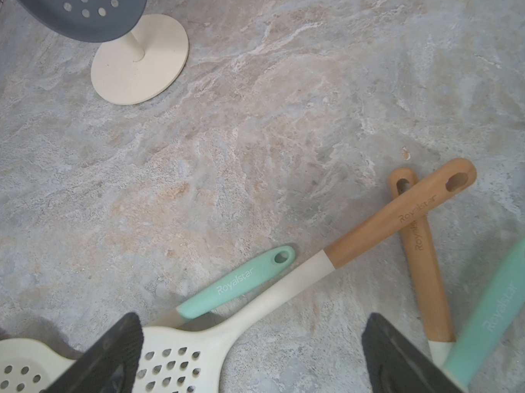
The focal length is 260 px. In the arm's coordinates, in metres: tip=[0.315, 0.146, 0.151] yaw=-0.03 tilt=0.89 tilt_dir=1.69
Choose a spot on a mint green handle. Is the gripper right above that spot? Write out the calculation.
Mint green handle: at (509, 290)
Where the gripper would land: (282, 309)
Offset right in the picture ~ 0.160 m
Offset up in the picture ~ 0.014 m
Picture right, in the arm's axes = (cos(yaw), sin(yaw)) = (cos(-0.03), sin(-0.03)) = (1.000, -0.030)
Picture up, in the arm's axes = (-sin(yaw), cos(yaw)) = (0.030, 1.000)
Move = offset right * picture right + offset up * picture up = 0.160 * (1.000, -0.030) + 0.014 * (0.030, 1.000) = (0.160, 0.009) m
New position = tip + move = (0.315, 0.146) + (0.160, 0.009) = (0.475, 0.155) m
Length of the move = sqrt(0.160**2 + 0.009**2) = 0.160 m
Lined up (within 0.02 m)? 0.160 >= 0.02, so no
